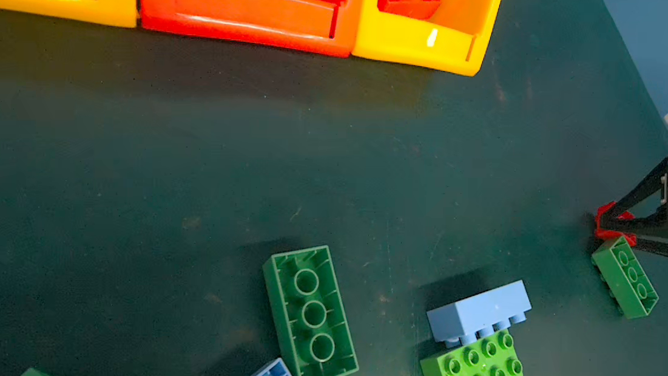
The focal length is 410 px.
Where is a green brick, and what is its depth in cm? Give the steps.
Location: (313, 333)
Edge pixels: (275, 326), (343, 309)
Span in the image = sqrt((343 - 275)^2 + (326 - 309)^2) = 70 px
True span: about 3.5 cm
Distance = focal length * true span / span in the image = 410 * 3.5 / 70 = 20.5 cm
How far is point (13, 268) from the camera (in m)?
0.169
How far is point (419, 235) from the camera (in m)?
0.283
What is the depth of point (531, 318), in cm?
31.3
